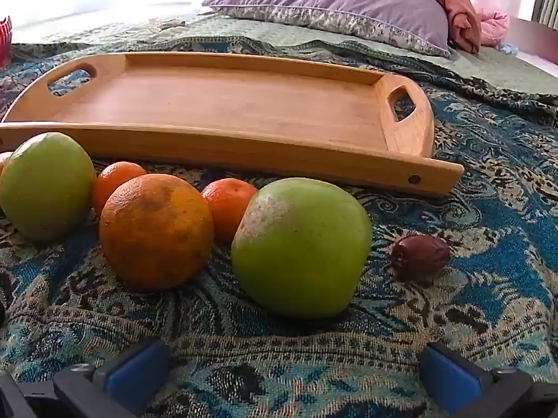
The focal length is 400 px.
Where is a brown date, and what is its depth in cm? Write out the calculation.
Location: (421, 256)
Edge pixels: (418, 282), (421, 233)
Apparent size = √((421 - 418)² + (282 - 233)²) = 49 px
Physical size ≈ 2.4 cm
Depth = focal length × physical size / apparent size = 400 × 2.4 / 49 = 19.6 cm
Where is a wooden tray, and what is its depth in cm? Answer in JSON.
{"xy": [222, 100], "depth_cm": 35.2}
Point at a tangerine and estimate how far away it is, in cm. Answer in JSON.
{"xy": [226, 207], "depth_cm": 19.1}
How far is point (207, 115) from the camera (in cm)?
31.9
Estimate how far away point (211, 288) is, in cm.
17.3
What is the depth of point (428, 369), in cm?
13.5
